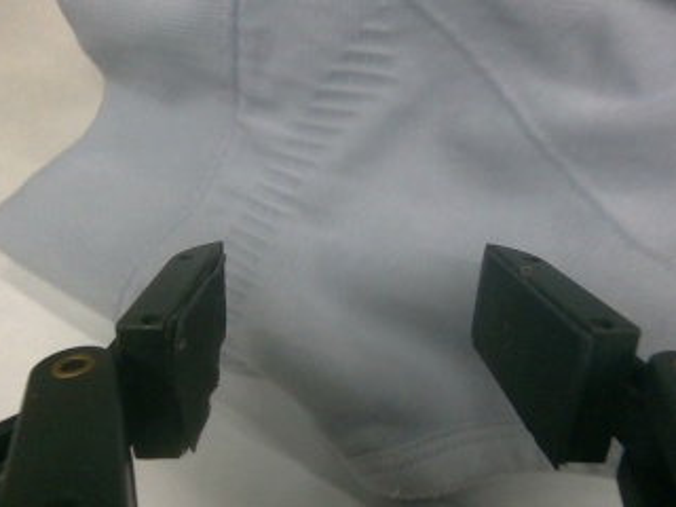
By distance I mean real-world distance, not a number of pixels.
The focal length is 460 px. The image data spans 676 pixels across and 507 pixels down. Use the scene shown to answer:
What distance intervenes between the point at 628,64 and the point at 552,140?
0.026 metres

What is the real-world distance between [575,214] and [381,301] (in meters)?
0.054

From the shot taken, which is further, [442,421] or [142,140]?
[142,140]

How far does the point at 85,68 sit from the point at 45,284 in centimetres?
10.6

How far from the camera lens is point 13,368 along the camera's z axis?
134 mm

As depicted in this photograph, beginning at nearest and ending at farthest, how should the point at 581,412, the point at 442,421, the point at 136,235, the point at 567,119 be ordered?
the point at 581,412
the point at 442,421
the point at 567,119
the point at 136,235

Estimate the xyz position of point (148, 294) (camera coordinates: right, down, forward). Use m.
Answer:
(-0.032, 0.007, 0.076)

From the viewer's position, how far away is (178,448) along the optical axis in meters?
0.070

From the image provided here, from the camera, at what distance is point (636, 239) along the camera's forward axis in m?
0.118

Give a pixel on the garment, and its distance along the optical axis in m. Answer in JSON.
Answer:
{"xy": [387, 127], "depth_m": 0.141}

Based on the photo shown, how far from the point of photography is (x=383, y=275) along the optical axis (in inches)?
4.79

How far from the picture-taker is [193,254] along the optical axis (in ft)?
0.305

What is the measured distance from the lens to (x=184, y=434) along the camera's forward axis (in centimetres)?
7.1

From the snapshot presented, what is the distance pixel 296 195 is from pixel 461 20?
6.7 cm

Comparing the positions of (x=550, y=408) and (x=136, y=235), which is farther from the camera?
(x=136, y=235)

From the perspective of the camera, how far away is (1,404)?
129mm

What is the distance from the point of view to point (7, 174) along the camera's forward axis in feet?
0.545

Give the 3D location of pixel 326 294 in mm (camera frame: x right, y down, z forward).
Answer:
(-3, 11, 126)
